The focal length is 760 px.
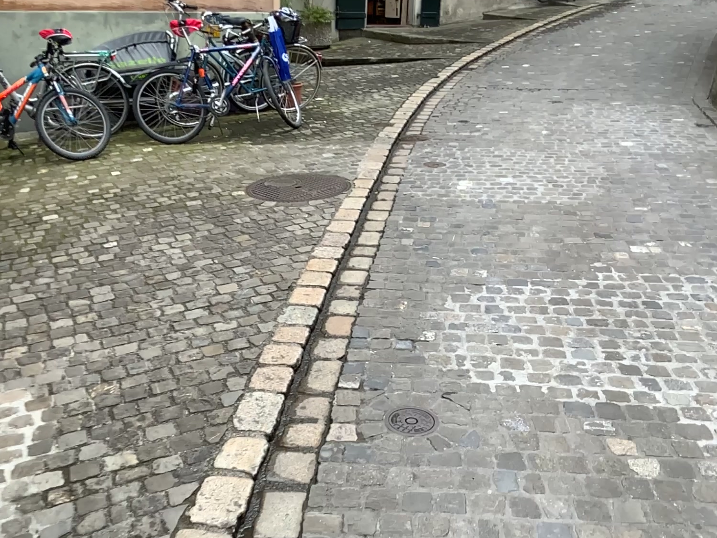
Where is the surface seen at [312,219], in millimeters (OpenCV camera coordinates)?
(-281, -299, 4650)

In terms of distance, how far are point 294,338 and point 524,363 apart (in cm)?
94

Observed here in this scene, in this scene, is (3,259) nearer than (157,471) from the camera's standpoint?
No

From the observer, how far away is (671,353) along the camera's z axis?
122 inches

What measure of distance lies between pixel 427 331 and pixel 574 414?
2.66 ft

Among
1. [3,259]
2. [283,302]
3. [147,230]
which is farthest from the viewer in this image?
[147,230]

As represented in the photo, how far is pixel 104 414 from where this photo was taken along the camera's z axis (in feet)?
8.70

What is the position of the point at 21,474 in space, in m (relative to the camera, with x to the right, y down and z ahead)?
(-1.05, 0.64, 2.34)

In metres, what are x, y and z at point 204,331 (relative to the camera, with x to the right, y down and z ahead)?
(-0.66, 0.27, 3.24)

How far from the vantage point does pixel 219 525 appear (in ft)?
6.90

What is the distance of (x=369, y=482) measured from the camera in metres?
2.34

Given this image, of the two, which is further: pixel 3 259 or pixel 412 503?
pixel 3 259

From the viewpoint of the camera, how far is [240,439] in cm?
249

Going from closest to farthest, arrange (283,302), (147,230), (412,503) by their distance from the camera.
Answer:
(412,503) → (283,302) → (147,230)

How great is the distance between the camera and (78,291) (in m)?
3.75

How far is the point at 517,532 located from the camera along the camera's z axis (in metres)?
2.13

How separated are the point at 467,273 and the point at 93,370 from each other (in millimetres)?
1888

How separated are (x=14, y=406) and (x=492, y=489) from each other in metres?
1.70

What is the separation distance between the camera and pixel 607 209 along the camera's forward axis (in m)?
4.83

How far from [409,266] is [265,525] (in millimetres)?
2063

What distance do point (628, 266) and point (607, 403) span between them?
4.59 ft

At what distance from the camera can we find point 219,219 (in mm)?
4692
